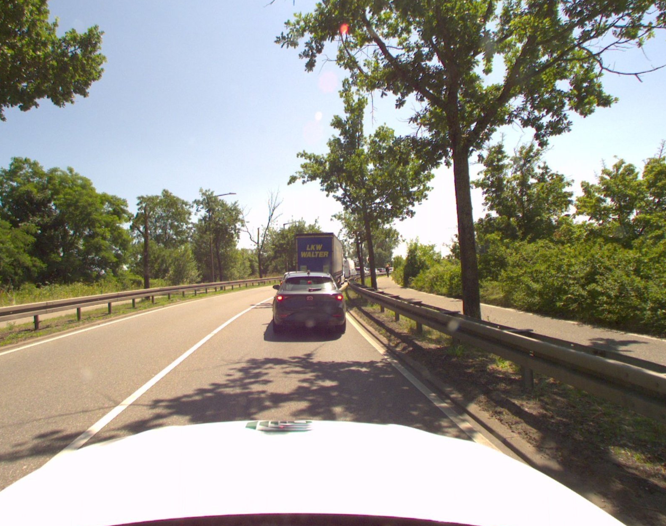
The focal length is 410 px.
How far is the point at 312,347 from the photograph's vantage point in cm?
790

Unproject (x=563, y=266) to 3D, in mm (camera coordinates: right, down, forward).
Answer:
(5421, 77, 10867)

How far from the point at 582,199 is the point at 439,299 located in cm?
613

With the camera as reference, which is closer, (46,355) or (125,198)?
(46,355)

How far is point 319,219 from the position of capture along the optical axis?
78.7 meters

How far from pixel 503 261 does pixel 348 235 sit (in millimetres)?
15734

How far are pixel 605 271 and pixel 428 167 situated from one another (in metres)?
4.30

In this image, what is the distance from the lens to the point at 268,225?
43.3 meters

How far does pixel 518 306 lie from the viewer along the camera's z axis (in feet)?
40.6

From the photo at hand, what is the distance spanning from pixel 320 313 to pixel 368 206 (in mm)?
11293

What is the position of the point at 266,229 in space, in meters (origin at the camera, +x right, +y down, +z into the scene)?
(-7.44, -3.57, 43.17)

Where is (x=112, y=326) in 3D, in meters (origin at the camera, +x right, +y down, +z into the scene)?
(-6.20, 1.75, 10.63)

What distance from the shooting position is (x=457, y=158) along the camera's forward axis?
7947 millimetres

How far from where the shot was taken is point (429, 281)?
21.3 m

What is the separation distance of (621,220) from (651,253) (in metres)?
3.73

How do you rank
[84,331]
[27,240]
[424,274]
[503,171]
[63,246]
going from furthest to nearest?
[63,246] > [27,240] > [424,274] > [503,171] > [84,331]

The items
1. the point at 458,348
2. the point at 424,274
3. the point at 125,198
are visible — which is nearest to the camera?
the point at 458,348

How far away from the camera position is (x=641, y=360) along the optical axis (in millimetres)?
6197

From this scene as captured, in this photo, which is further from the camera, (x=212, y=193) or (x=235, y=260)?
(x=235, y=260)

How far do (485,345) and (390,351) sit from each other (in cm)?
264

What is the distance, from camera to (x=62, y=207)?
100ft

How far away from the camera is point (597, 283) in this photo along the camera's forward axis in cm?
957

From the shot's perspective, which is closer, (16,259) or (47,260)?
(16,259)
